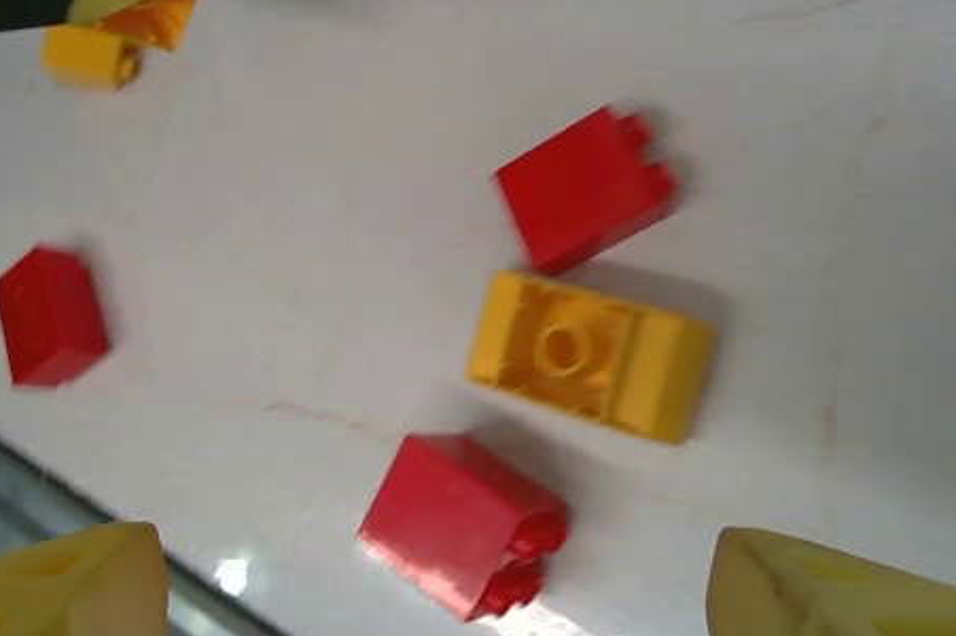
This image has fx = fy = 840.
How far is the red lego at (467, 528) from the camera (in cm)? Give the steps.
Physical span ~ 4.9 cm
Opposite edges: (389, 473), (542, 580)
Span in pixels = sqrt((542 - 389)**2 + (580 - 473)**2) = 187 px
Depth = focal length * physical span / span in pixels = 840 * 4.9 / 187 = 22.0 cm
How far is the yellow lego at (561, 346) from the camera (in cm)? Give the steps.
Physical span ~ 6.0 cm
Opposite edges: (479, 323), (703, 387)
Span in pixels = sqrt((703 - 479)**2 + (387 - 323)**2) = 233 px
Depth = focal length * physical span / span in pixels = 840 * 6.0 / 233 = 21.6 cm
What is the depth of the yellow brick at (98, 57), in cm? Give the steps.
Physical span ~ 3.7 cm
Opposite edges: (43, 57), (138, 57)
Span in pixels = 138 - 43 = 95 px
Depth = focal length * physical span / span in pixels = 840 * 3.7 / 95 = 32.7 cm
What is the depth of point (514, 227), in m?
0.25
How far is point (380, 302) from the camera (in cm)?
26.8
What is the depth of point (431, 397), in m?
0.25
